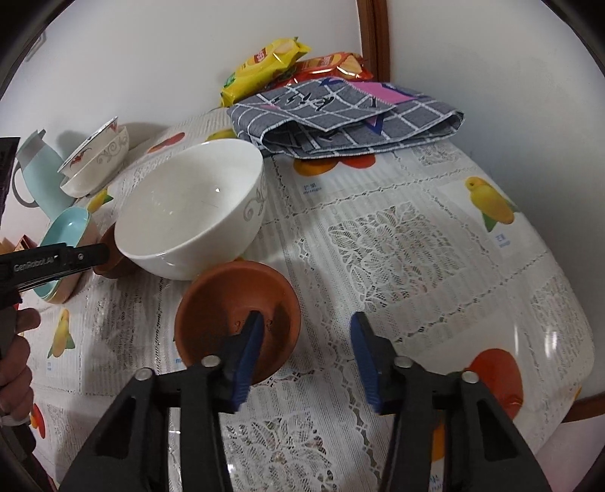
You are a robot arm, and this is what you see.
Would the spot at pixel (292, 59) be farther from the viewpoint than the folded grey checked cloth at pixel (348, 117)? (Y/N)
Y
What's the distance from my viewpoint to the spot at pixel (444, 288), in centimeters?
13.1 cm
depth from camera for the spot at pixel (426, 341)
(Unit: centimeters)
11.6 cm
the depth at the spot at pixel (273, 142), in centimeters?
19.3 cm
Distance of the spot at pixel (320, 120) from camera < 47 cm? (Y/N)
Y
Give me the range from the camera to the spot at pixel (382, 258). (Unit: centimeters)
15.2 cm
